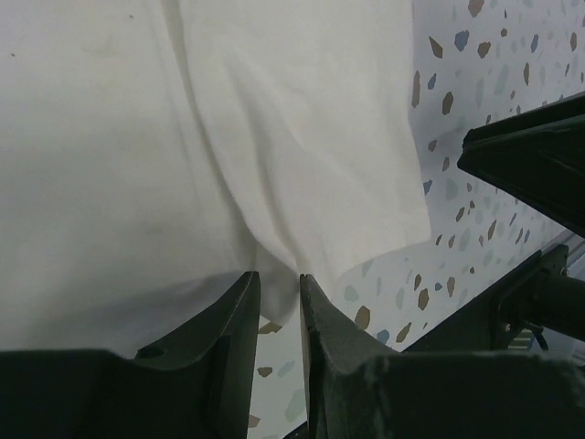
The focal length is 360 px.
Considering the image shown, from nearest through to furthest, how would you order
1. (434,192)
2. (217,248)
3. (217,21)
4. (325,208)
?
(217,21) < (217,248) < (325,208) < (434,192)

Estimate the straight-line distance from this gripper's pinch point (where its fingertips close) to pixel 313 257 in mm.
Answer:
38

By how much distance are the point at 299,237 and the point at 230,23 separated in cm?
9.5

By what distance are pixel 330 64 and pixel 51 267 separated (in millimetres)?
144

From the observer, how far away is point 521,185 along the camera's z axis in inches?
6.97

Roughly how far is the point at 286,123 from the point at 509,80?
23.3cm

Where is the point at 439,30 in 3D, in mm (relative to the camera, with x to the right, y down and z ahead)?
(87, -119, 219)

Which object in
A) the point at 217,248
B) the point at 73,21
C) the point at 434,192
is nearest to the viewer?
the point at 73,21

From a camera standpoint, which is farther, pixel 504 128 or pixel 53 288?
pixel 504 128

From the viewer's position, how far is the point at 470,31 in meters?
0.240

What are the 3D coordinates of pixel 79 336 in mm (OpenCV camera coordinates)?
(-79, 41, 127)

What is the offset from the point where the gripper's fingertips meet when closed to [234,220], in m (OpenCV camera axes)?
(-0.020, -0.025, 0.008)

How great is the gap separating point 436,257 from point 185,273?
0.655ft

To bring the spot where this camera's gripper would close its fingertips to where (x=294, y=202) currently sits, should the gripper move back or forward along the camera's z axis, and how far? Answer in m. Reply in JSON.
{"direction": "forward", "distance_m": 0.022}

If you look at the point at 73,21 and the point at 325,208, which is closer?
the point at 73,21

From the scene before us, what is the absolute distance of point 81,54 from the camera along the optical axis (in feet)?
0.361

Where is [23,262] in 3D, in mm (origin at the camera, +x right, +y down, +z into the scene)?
(-87, 13, 112)

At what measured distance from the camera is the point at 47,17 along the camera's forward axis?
0.339 feet

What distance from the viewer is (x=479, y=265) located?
328 millimetres

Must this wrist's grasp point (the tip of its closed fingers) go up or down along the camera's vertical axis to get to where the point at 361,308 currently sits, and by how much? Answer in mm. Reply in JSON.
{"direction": "down", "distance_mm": 31}

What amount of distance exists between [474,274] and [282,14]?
278 millimetres

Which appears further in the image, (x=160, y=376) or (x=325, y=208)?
(x=325, y=208)

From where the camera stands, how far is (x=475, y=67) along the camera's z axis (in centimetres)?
25.4

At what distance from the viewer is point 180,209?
14.0cm

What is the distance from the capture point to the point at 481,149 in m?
0.181

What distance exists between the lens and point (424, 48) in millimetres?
214

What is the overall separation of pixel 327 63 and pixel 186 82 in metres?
0.072
